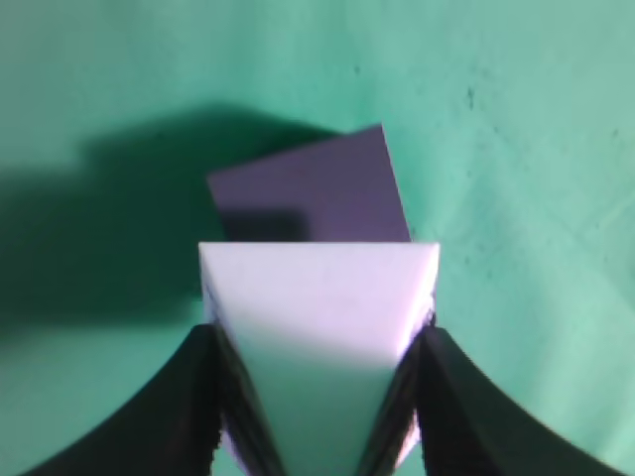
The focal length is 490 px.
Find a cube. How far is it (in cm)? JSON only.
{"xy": [317, 194], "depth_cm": 15.2}
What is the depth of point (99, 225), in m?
0.206
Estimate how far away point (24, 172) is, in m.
0.205
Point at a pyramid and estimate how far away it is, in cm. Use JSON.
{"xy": [317, 294], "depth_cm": 11.1}
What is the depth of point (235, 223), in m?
0.152
